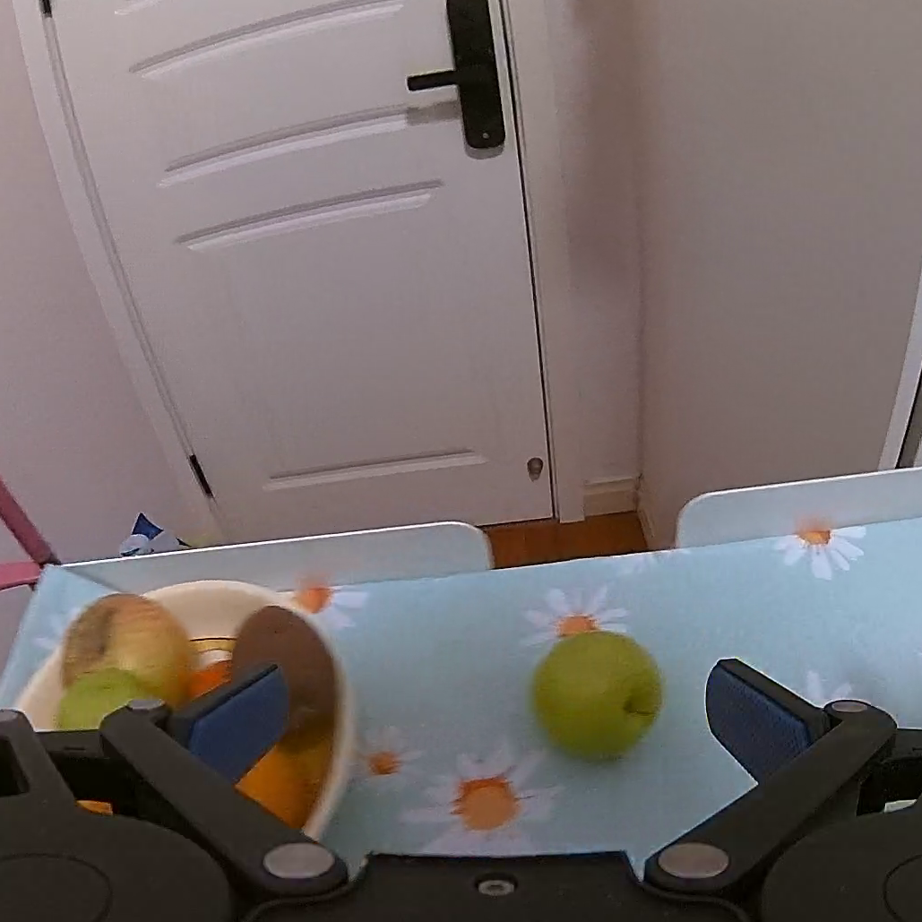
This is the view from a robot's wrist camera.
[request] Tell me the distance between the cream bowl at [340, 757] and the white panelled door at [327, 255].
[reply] About 1020 mm.
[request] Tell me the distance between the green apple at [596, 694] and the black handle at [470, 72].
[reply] About 977 mm.
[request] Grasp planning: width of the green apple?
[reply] About 53 mm.
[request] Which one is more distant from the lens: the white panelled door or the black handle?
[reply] The white panelled door.
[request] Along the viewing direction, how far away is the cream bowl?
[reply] About 251 mm.
